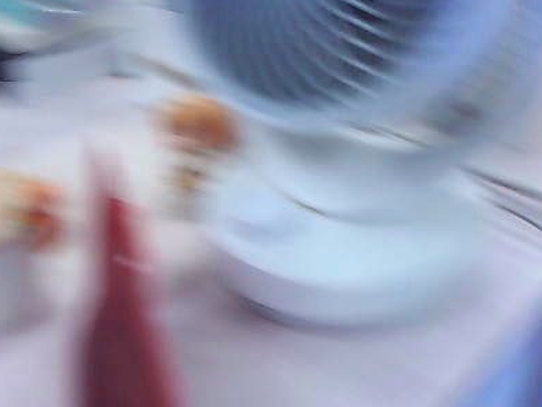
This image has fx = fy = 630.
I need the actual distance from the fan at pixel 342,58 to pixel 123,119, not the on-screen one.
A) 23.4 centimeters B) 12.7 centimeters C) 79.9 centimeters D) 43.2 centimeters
D
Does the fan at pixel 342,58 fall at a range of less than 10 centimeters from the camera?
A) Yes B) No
B
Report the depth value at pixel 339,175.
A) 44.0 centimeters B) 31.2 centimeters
A
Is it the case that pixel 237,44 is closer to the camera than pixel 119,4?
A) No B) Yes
B
